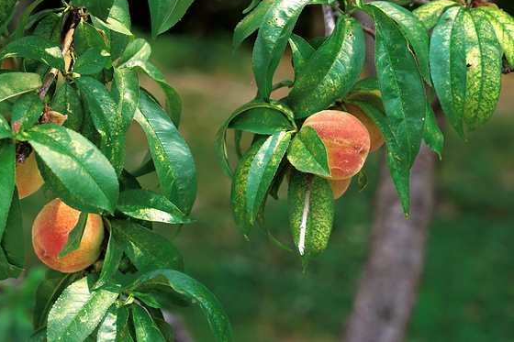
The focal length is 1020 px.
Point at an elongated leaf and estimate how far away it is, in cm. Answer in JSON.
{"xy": [400, 87], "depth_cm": 81.2}
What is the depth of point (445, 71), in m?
0.834
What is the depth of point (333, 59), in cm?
83.3
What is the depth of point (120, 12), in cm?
86.0
